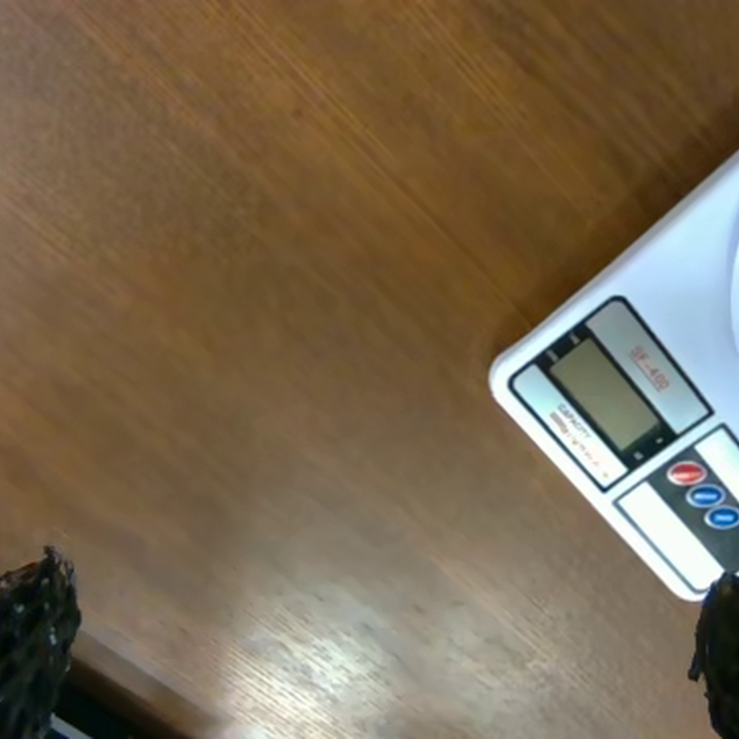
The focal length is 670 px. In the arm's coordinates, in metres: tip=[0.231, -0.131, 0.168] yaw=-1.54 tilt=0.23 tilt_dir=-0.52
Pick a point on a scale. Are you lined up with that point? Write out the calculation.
Scale: pixel (670, 386)
Going straight down, the gripper lands at: (342, 339)
Gap right in the picture ≈ 0.129 m
Gap up in the picture ≈ -0.016 m
Picture right, in the arm's axes = (cos(yaw), sin(yaw)) = (cos(-1.54), sin(-1.54)) = (0.031, -1.000)
Picture up, in the arm's axes = (-sin(yaw), cos(yaw)) = (1.000, 0.031)
Move = gap right × picture right + gap up × picture up = 0.129 × (0.031, -1.000) + (-0.016) × (1.000, 0.031) = (-0.012, -0.129) m
Goal = tip + move = (0.231, -0.131) + (-0.012, -0.129) = (0.219, -0.260) m
Distance to move = √((-0.012)² + (-0.129)²) = 0.130 m
Lined up (within 0.02 m)? 0.130 ≥ 0.02, so no
